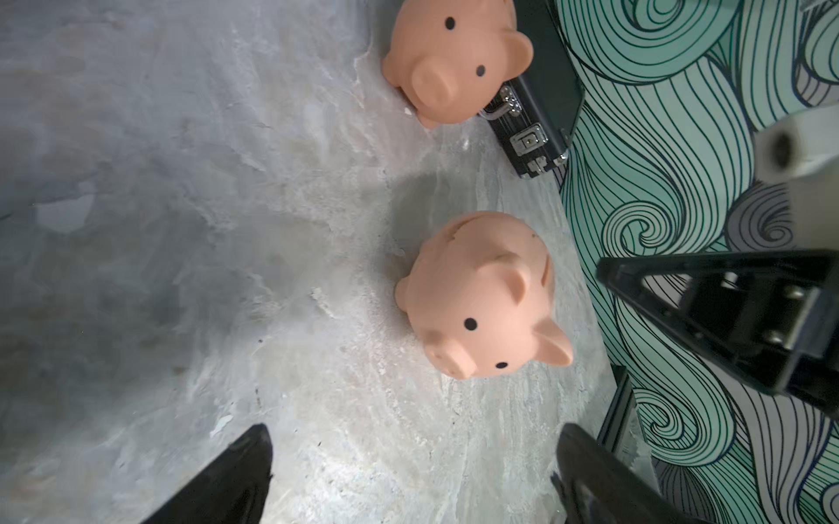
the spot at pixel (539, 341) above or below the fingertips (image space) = Above.
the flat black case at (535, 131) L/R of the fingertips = Right.
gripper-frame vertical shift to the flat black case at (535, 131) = Up: 2.6in.
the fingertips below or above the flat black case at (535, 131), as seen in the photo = Below.
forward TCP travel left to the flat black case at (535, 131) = 13.0in.
